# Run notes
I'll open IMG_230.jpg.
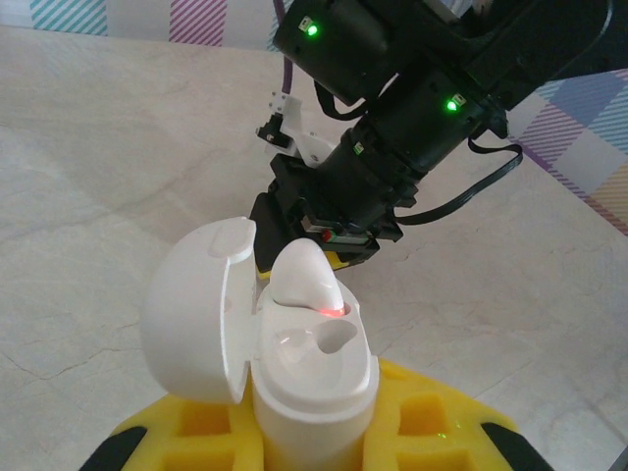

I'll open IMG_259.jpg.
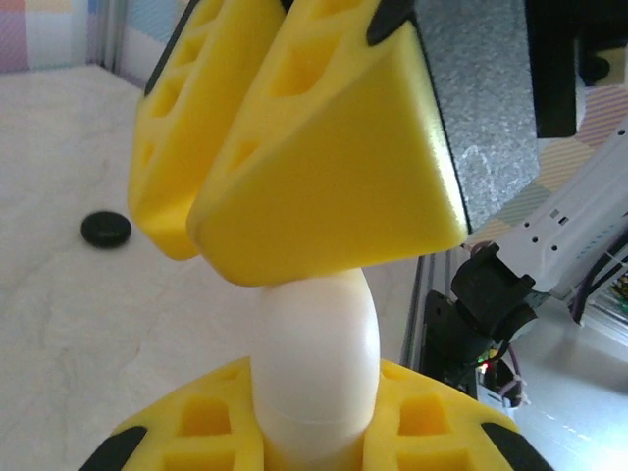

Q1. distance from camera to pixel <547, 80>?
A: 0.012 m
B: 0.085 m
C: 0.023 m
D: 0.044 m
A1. B

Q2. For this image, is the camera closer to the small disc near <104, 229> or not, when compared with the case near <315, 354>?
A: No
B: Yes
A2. A

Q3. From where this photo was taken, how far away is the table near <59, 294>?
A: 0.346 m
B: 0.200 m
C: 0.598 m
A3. A

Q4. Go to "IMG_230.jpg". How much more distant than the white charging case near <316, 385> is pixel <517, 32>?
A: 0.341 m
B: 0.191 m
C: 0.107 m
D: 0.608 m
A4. C

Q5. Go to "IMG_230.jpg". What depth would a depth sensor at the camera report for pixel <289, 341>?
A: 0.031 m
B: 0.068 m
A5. B

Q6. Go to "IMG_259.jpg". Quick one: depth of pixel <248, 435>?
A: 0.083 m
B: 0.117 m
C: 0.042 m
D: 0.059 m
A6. D

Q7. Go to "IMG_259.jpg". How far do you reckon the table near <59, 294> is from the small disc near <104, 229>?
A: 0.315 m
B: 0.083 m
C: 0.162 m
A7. B

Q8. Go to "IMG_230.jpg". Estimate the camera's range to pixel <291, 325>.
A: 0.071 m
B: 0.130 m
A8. A

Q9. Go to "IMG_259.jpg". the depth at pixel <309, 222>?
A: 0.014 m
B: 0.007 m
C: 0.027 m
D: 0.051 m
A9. D

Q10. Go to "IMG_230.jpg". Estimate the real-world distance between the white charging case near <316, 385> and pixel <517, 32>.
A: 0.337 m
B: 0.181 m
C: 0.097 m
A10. B

